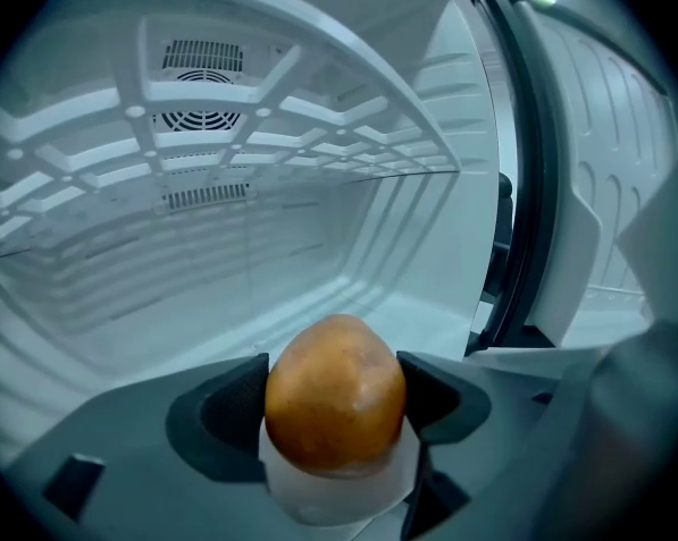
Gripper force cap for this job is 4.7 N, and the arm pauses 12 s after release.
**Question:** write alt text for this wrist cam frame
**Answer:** A gripper holds a rounded orange-brown object in front of the open, empty-looking interior of a fridge or freezer.

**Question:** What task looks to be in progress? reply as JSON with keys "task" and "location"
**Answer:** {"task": "moving a held round item into or out of the appliance", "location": "open fridge or freezer"}

**Question:** Who's farther from the camera here, the food @ (x=334, y=390) or the point @ (x=409, y=323)?
**Answer:** point @ (x=409, y=323)

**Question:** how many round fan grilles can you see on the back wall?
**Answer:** just one

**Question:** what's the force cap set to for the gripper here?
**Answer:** The gripper force cap is 4.7 N.

